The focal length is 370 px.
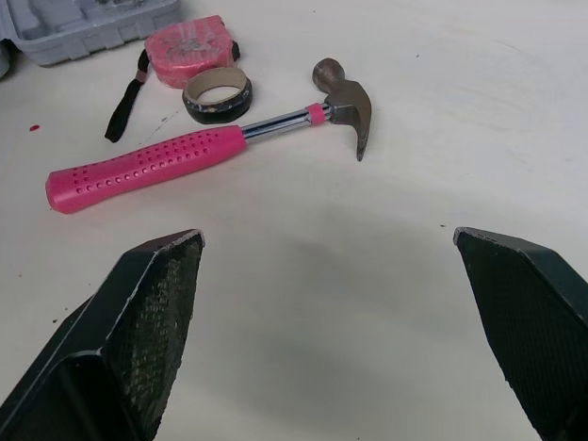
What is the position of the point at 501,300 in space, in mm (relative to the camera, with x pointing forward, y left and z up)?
(79, -45, -17)

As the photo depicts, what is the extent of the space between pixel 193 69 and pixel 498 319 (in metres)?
0.229

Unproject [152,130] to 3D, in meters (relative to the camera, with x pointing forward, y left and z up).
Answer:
(0.228, 0.088, 0.056)

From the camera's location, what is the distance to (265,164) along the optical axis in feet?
0.675

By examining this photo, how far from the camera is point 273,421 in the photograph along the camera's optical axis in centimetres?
12.0

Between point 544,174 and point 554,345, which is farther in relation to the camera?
point 544,174

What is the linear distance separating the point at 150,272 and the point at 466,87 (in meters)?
0.243

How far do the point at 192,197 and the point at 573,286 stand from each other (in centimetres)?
16.5

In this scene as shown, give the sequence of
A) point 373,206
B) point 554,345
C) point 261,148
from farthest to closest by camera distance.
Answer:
point 261,148 → point 373,206 → point 554,345

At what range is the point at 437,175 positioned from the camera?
0.643ft

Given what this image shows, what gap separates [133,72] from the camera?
26.2cm

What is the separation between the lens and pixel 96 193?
0.190 m

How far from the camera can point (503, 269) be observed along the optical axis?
0.260 ft

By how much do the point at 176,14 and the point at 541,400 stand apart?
1.077ft

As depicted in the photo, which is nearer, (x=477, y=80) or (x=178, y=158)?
(x=178, y=158)

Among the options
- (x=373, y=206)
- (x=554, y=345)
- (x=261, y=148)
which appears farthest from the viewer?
(x=261, y=148)

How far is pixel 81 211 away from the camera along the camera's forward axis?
0.192 meters

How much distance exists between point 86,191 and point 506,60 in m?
0.284

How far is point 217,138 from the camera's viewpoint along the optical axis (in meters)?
0.199

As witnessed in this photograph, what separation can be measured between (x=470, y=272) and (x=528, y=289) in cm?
2.5

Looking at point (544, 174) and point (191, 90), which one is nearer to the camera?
point (544, 174)

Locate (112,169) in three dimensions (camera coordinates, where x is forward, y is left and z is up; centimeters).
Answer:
(19.2, 9.5, 2.7)

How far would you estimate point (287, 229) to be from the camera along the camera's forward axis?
178mm
